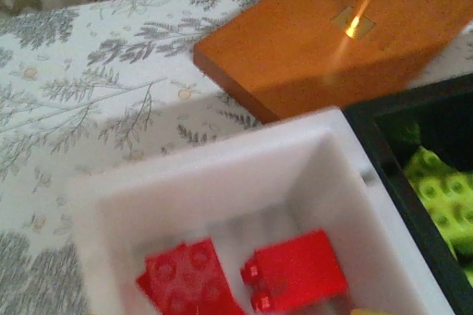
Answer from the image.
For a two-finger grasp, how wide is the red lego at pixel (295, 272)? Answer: About 43 millimeters across.
